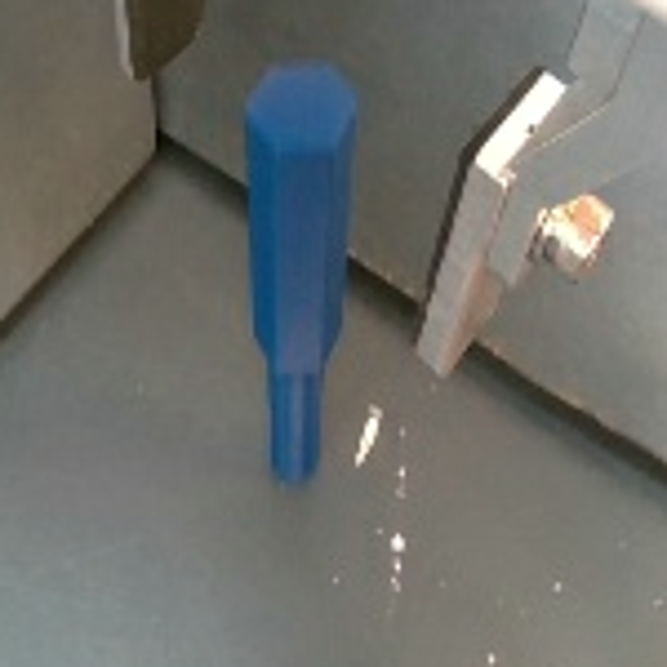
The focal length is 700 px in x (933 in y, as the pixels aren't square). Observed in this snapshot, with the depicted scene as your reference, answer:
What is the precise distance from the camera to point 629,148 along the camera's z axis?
0.322 feet

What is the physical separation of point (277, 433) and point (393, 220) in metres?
0.075

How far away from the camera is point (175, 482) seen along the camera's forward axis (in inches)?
8.28

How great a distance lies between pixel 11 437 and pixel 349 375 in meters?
0.111

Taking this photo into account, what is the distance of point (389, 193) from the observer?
24.1cm

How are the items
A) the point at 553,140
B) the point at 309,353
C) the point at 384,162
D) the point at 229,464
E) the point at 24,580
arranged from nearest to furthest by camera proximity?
the point at 553,140
the point at 309,353
the point at 24,580
the point at 229,464
the point at 384,162

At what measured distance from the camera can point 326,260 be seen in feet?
0.500

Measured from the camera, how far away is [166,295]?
0.805 feet

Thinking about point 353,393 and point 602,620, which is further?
point 353,393

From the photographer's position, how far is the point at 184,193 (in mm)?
270

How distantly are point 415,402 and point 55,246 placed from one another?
13.2cm

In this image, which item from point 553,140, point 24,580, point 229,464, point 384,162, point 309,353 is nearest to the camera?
point 553,140

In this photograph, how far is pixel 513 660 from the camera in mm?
193

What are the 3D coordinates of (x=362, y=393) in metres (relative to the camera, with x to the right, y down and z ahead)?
(0.009, 0.015, 0.231)

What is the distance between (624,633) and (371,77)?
149mm

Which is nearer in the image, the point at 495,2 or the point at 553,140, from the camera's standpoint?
the point at 553,140

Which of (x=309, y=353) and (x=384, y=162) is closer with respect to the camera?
(x=309, y=353)

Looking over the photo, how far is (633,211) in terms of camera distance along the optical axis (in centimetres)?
21.6

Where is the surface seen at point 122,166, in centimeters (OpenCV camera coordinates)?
(-8.1, -4.8, 25.9)

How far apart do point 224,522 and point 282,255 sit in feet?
0.266

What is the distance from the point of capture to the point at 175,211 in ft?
0.871

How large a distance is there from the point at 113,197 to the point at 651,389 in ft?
0.613

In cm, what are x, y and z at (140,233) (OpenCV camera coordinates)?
(-7.4, -2.9, 25.9)
